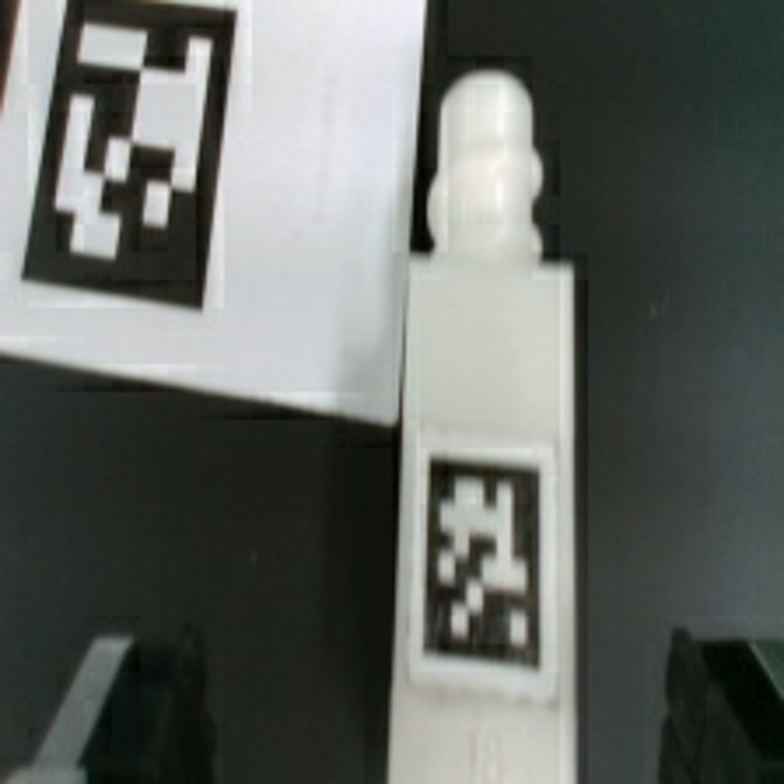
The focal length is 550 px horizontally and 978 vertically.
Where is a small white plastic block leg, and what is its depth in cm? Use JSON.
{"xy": [484, 691], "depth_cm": 9.2}
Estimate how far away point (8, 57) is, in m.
0.149
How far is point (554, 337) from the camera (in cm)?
10.0
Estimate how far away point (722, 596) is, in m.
0.120
